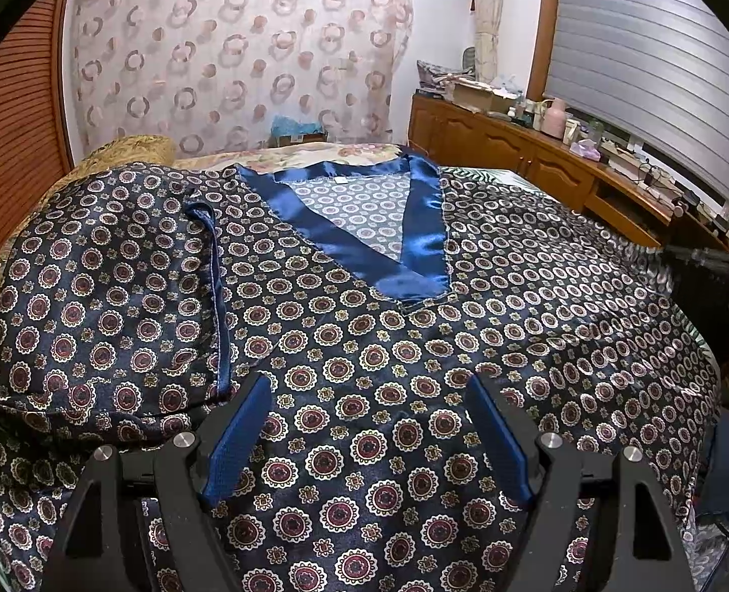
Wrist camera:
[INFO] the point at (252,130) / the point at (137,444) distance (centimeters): 201.6
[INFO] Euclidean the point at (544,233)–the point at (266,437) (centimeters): 32.3
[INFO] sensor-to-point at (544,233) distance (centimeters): 29.4
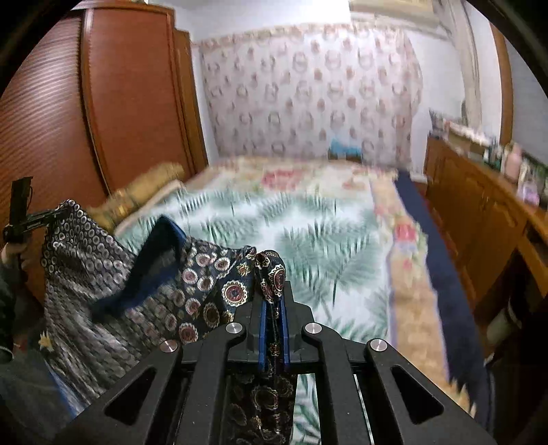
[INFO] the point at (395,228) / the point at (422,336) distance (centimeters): 44.7
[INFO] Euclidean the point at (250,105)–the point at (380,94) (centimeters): 128.4
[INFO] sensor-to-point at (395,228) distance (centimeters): 71.1
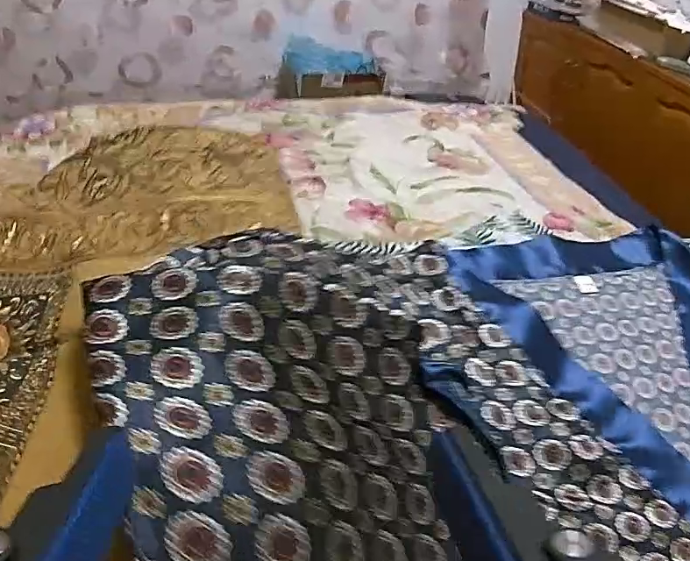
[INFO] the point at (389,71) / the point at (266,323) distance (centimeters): 197.5
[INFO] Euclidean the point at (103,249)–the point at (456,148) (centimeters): 107.9
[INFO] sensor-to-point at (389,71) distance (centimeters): 197.1
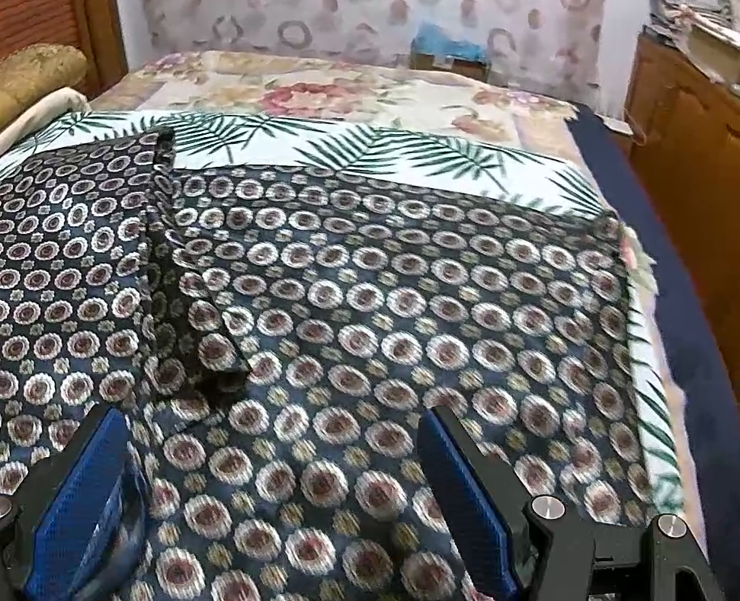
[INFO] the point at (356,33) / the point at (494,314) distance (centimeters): 194.9
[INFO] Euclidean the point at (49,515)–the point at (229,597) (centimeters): 9.5
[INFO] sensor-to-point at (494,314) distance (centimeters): 24.2
